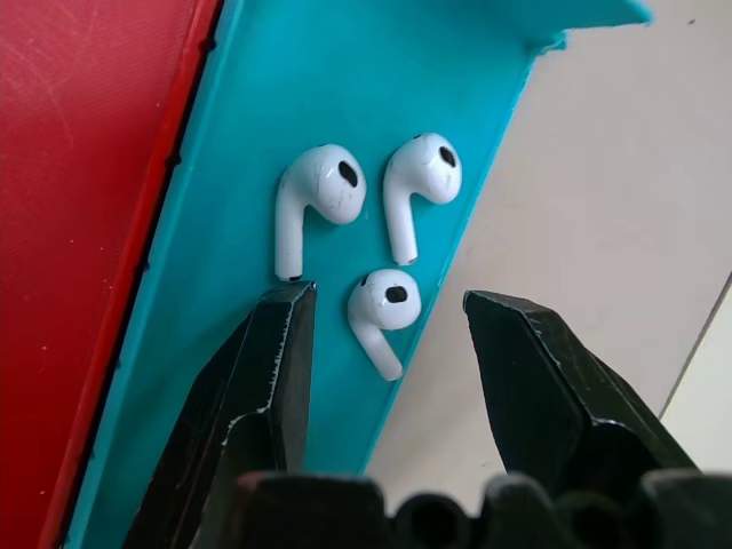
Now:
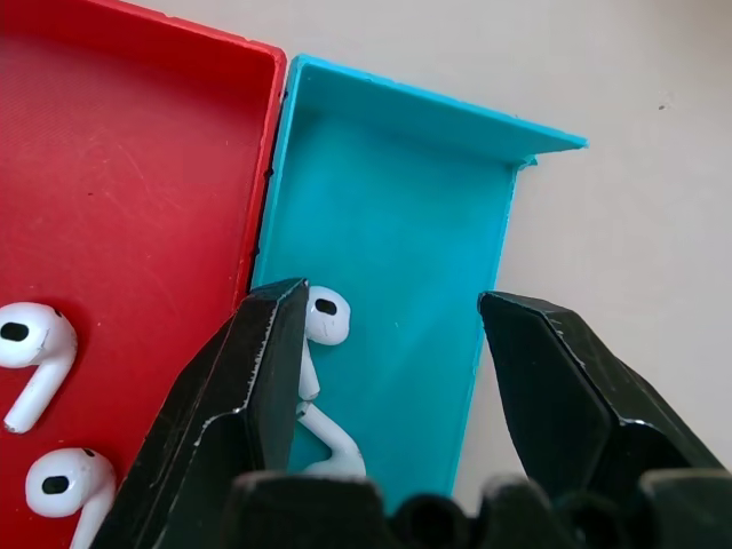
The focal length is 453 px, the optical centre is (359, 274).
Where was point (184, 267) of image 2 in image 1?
[90, 76]
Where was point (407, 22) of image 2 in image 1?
out of view
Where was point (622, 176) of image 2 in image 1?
[632, 95]
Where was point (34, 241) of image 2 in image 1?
out of view
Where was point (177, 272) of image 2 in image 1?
[78, 82]
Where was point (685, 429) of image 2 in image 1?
on the gripper
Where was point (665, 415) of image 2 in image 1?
on the gripper
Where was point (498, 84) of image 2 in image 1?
out of view
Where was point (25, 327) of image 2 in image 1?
out of view
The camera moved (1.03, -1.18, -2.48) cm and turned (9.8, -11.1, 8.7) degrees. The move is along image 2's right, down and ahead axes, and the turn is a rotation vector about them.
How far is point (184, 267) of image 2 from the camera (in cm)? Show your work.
Match in image 1: (90, 76)
Lens distortion: small
With the camera's turn undone = (90, 76) rotated by (-9.8, 11.1, -8.7) degrees = (190, 206)
Disparity in y = 206 - 267 = -61 px
Pixels from centre = 206 - 274 = -68 px
Depth = (focal length * move down - pixels from centre * move ahead) / disparity = (453 * (-1.18) - (-68) * (-2.48)) / (-61) = (-534.54 - 168.64) / (-61) = -703.18 / (-61) = 11.5 cm
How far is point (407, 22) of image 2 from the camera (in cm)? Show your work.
Match in image 1: out of view, so can't triangulate
Depth ≈ 12.2 cm
